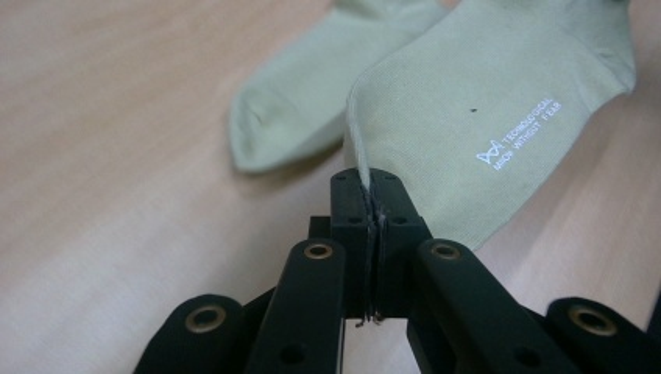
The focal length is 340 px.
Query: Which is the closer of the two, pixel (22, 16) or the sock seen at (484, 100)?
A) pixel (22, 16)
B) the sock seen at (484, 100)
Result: B
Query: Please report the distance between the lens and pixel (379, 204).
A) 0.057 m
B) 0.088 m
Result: B
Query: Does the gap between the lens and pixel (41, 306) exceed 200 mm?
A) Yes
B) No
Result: B
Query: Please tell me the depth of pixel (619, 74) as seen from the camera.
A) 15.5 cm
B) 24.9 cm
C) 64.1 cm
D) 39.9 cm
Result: A
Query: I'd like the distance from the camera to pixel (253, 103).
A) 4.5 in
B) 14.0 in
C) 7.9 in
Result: C
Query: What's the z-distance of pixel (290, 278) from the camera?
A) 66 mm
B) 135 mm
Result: A
